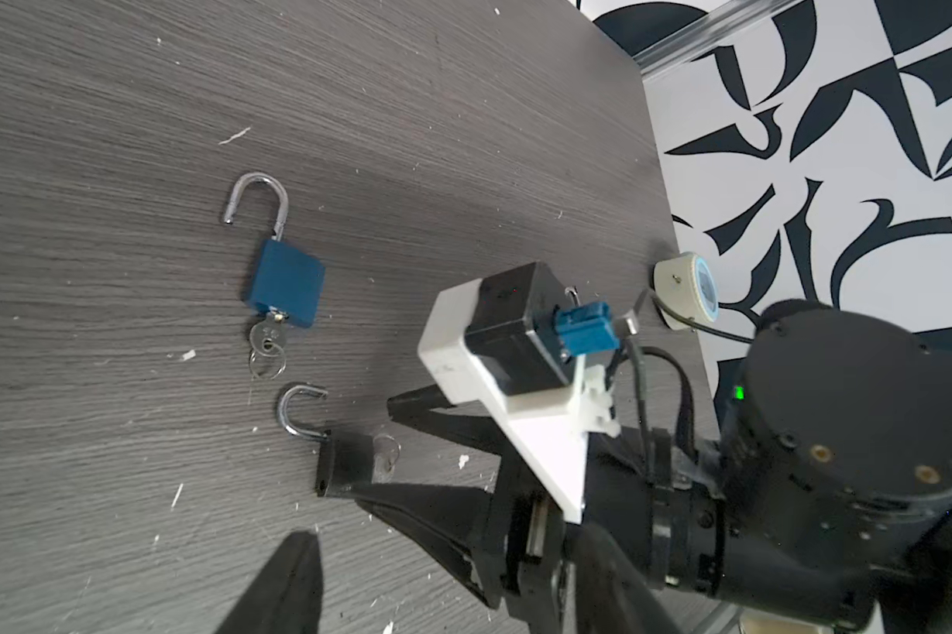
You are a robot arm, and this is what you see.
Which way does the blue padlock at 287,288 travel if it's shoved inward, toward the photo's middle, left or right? Right
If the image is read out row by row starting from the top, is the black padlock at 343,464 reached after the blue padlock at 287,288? Yes
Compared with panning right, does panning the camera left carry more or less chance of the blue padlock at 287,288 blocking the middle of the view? More
